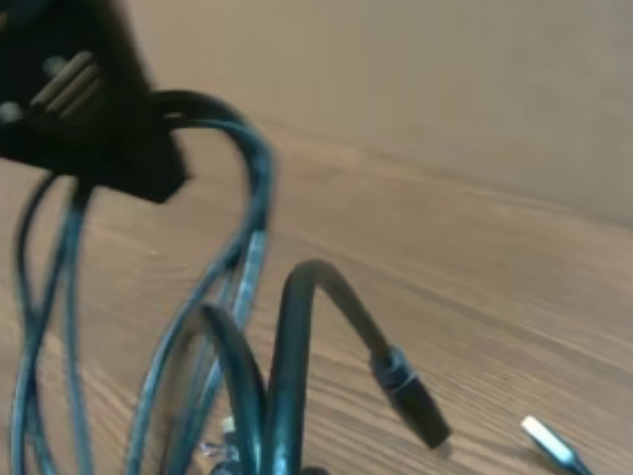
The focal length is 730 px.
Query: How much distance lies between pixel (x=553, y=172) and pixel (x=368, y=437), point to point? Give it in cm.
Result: About 30.6 cm.
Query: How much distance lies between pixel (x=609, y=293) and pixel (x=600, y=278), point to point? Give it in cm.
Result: About 1.9 cm.
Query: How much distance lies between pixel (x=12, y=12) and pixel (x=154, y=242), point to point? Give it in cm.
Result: About 49.0 cm.
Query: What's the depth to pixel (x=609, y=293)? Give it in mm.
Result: About 522 mm.
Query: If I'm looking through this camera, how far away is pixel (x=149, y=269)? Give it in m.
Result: About 0.633 m.
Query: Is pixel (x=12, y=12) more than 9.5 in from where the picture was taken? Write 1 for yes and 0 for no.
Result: 0
